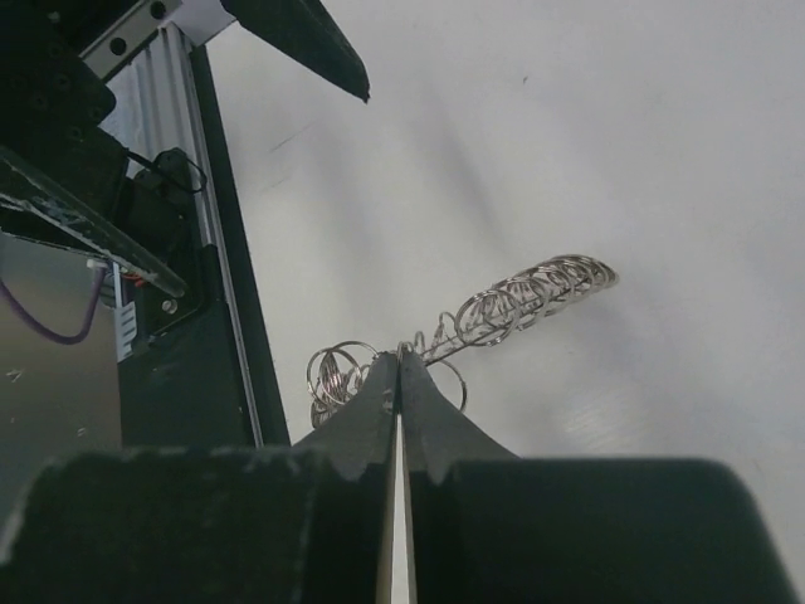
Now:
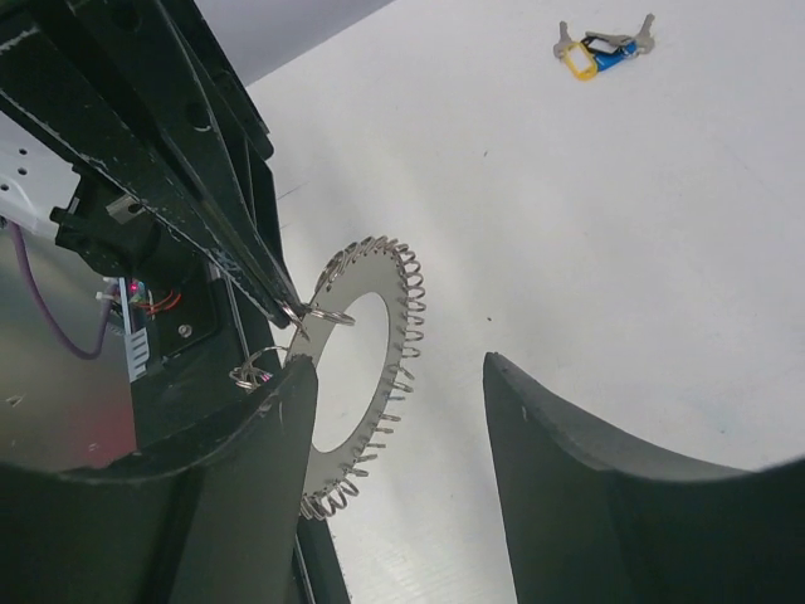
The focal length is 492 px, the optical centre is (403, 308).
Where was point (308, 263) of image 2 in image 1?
[300, 227]
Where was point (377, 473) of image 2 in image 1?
hidden
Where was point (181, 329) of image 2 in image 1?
[166, 304]
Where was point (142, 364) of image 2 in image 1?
[129, 342]
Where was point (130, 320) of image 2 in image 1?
[121, 291]
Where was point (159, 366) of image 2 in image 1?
[144, 346]
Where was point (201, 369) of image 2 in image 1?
[187, 351]
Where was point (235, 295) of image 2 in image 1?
[229, 264]
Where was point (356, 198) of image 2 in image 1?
[362, 144]
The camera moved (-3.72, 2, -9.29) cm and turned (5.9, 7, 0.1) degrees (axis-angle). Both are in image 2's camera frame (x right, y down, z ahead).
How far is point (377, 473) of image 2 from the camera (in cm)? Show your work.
Same point in image 1: hidden, so can't triangulate
Depth ≈ 40.1 cm
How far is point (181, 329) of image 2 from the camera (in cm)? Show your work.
Same point in image 1: (166, 304)
Lens distortion: small
With the camera's turn undone = (166, 304) rotated by (-5.9, -7, -0.1) degrees = (86, 357)
Parallax in x = 86 - 181 = -95 px
Pixels from centre = 86 - 403 = -317 px
Depth = (focal length · move right - pixels from centre · move ahead) / parallax = (492 · (-3.72) - (-317) · (-9.29)) / (-95) = (-1830.24 - 2944.93) / (-95) = -4775.17 / (-95) = 50.3 cm
